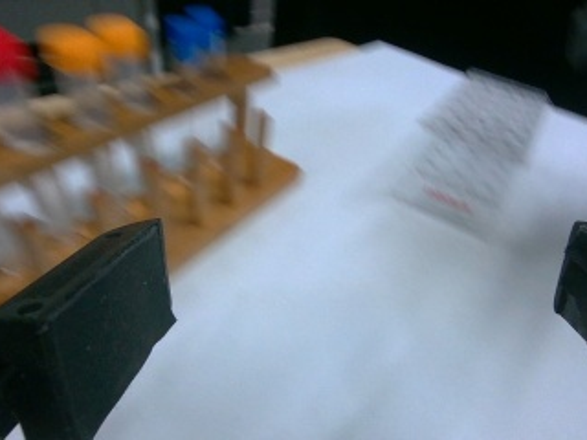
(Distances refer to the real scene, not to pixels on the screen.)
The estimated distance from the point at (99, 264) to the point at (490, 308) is 24.5 centimetres.
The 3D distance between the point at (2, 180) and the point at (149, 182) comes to 5.7 centimetres.
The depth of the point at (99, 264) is 6.9 centimetres.
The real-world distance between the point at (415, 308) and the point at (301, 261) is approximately 7.8 centimetres.
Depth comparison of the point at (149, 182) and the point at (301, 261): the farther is the point at (301, 261).
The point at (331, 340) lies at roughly 21.9 centimetres from the camera.
